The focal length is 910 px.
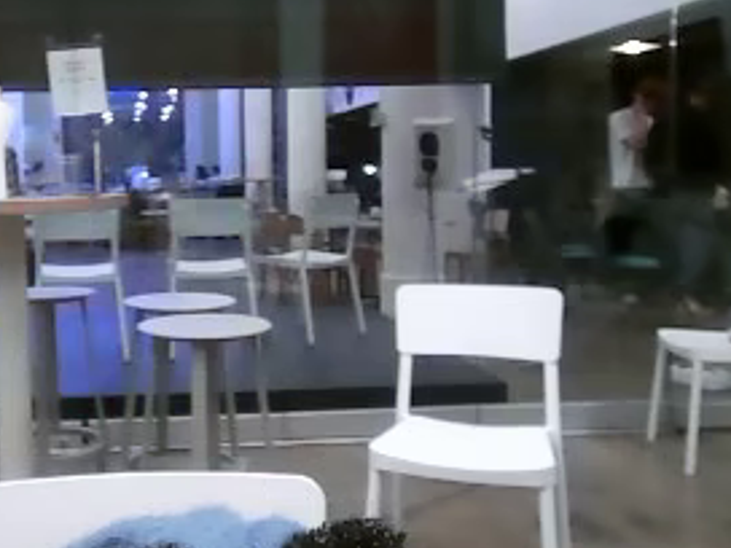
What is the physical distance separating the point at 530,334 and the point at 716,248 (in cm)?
169.5

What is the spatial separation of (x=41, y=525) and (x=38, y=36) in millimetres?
2517

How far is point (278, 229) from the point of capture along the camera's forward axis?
3403 millimetres

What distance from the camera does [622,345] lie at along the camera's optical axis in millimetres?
3778

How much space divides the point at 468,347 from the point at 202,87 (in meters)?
1.461

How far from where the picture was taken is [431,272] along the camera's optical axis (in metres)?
3.589

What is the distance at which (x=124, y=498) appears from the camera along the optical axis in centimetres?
95.5

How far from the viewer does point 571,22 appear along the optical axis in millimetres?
3540

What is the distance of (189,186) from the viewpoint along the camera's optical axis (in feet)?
10.761

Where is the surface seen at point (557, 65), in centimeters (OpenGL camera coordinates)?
(69.7, 77.5, -356.5)

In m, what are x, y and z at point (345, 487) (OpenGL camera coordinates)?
(-0.067, -0.674, -2.952)

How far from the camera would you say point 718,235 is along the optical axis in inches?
148.78

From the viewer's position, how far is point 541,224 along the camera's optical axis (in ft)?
12.020

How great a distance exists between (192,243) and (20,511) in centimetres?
242.6

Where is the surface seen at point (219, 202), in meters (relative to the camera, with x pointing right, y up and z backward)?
(-0.532, 0.262, -3.321)

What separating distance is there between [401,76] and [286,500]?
2.651m

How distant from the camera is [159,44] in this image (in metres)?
3.166

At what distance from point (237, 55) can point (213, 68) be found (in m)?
0.101
